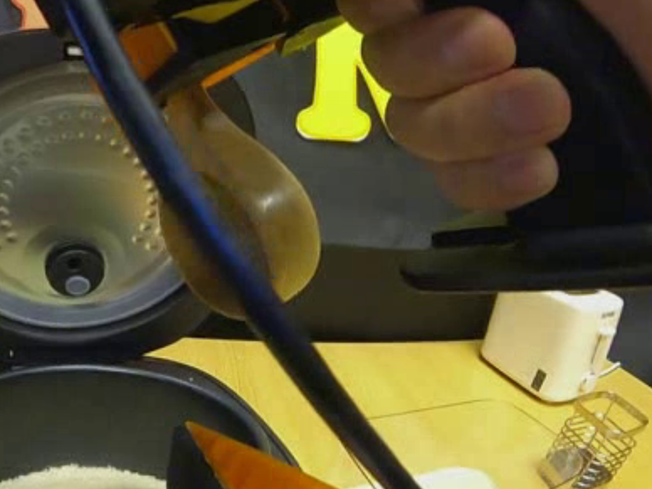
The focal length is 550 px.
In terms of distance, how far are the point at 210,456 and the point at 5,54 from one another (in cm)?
21.8

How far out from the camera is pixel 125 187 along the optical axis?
0.291 m

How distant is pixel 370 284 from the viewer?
839mm

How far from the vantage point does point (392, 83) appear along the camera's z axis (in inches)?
5.19

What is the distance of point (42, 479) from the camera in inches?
10.91

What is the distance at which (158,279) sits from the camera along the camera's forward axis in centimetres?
32.7

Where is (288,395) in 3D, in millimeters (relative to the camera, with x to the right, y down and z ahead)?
(-33, 203, 630)

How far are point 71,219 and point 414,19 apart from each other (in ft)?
0.795

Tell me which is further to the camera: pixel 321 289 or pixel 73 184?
pixel 321 289

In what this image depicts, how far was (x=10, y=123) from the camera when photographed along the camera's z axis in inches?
9.08

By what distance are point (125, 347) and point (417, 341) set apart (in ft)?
2.102

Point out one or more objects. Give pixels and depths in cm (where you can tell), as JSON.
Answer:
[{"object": "looping black cable", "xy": [192, 195]}, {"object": "raised lid", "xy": [49, 195], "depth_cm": 26.9}]

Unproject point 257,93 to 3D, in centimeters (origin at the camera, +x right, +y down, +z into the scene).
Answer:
(-8.7, -24.4, 74.4)

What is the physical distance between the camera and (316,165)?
775 mm

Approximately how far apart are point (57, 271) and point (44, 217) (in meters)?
0.039

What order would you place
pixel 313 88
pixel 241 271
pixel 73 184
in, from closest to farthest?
pixel 241 271 < pixel 73 184 < pixel 313 88

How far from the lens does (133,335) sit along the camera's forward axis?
1.059ft

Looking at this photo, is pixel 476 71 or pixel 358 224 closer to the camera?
pixel 476 71
